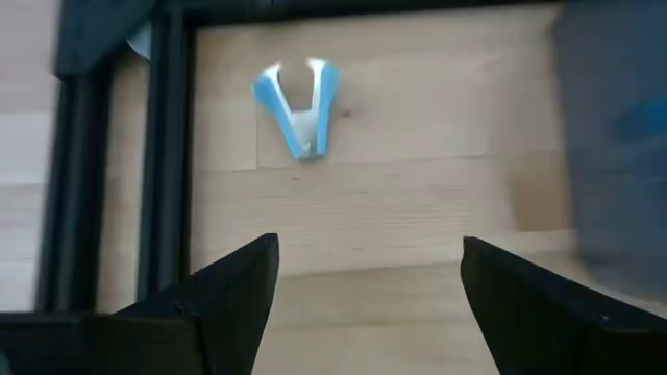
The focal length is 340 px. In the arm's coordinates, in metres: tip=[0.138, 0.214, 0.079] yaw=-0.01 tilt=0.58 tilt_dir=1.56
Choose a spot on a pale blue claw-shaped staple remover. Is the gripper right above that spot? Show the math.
Pale blue claw-shaped staple remover: at (303, 125)
Going straight down, the gripper lands at: (355, 258)
Error right in the image ≈ -0.029 m
Error up in the image ≈ 0.074 m
Image right, in the arm's axes = (cos(yaw), sin(yaw)) = (cos(-0.01), sin(-0.01)) = (1.000, -0.010)
Image up, in the arm's axes = (-sin(yaw), cos(yaw)) = (0.010, 1.000)
Move = error right × image right + error up × image up = -0.029 × (1.000, -0.010) + 0.074 × (0.010, 1.000) = (-0.028, 0.074) m
Target = tip + move = (0.138, 0.214) + (-0.028, 0.074) = (0.110, 0.288) m
Distance to move = √((-0.028)² + 0.074²) = 0.079 m
Lined up (within 0.02 m)? 0.079 ≥ 0.02, so no
